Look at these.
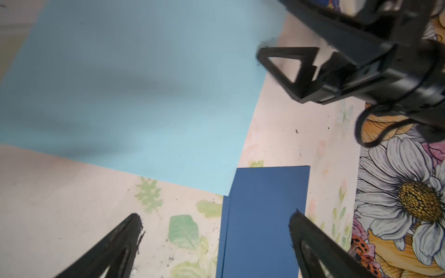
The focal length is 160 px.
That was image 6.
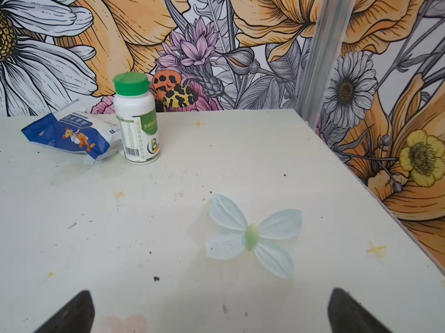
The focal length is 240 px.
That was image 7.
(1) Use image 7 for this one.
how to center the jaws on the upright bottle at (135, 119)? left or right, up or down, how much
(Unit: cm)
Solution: Left 9.4 cm and up 0.5 cm.
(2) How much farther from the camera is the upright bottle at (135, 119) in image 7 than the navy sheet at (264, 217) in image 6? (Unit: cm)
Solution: 4.1 cm.
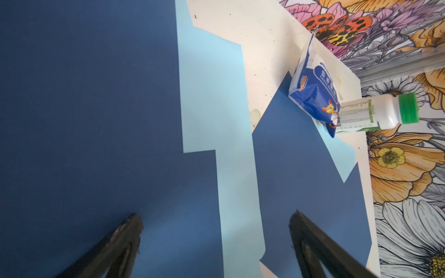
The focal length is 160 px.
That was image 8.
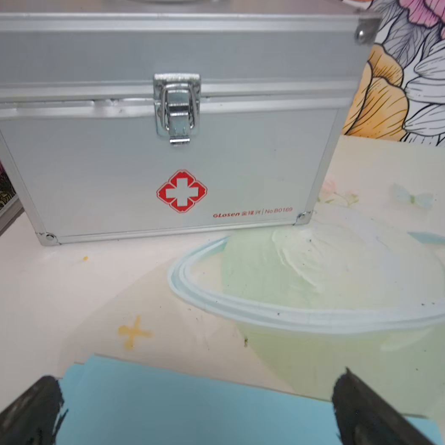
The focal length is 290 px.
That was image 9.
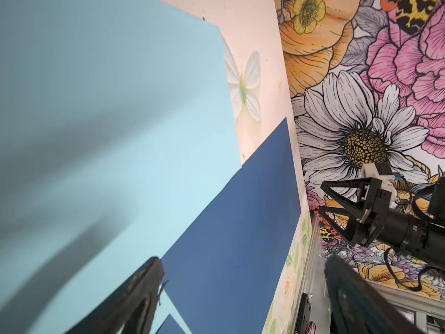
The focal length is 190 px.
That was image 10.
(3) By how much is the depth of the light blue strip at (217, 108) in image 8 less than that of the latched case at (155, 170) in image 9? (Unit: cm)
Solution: 6.5 cm.
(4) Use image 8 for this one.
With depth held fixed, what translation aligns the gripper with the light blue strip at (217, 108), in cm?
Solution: Left 0.1 cm and up 4.4 cm.
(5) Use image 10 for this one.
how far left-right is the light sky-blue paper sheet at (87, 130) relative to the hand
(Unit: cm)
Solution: Left 8.0 cm.
